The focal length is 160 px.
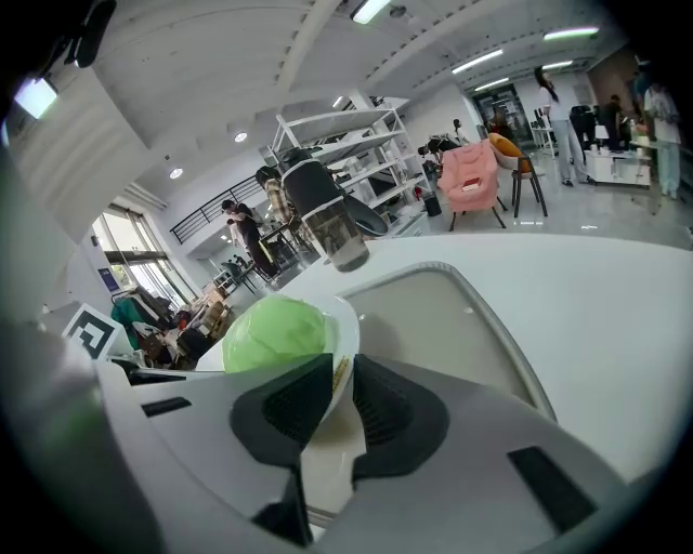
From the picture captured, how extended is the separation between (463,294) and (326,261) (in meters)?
0.387

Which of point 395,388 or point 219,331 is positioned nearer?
point 395,388

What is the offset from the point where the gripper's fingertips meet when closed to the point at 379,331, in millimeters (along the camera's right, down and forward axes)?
(44, 9, 63)

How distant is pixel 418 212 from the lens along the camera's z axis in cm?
213.2

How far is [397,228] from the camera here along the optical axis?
6.496 ft

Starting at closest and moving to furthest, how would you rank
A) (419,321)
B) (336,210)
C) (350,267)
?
(419,321) < (336,210) < (350,267)

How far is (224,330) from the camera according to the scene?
6.895 feet

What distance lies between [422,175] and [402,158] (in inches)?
20.07

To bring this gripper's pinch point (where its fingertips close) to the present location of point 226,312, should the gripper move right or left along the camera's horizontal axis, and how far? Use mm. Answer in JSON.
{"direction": "left", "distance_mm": 2375}

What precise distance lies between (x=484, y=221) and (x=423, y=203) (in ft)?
3.651

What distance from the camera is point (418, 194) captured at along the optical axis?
2649 millimetres

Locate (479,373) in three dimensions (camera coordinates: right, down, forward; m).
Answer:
(0.094, 0.070, 0.085)

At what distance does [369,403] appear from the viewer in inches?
3.16

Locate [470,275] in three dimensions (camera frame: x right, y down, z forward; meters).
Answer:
(0.145, 0.002, 0.163)

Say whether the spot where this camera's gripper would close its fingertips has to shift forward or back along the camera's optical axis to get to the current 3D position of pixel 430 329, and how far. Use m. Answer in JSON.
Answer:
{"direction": "forward", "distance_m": 0.032}

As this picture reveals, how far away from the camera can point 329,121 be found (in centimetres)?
159.3

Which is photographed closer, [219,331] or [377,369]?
[377,369]

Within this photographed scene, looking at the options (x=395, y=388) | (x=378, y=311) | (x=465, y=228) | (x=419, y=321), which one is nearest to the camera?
(x=395, y=388)

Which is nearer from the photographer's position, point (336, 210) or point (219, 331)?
point (336, 210)

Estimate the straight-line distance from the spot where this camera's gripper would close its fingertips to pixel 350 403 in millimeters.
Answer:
68

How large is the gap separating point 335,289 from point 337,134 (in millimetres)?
2866

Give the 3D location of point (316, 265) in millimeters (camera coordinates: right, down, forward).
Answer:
(-88, -26, 502)

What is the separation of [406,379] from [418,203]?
3015 millimetres

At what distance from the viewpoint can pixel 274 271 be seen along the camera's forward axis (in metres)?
2.971

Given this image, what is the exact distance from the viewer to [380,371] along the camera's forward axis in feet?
0.264

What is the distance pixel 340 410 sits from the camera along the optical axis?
124 millimetres

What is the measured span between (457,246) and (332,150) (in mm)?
1930
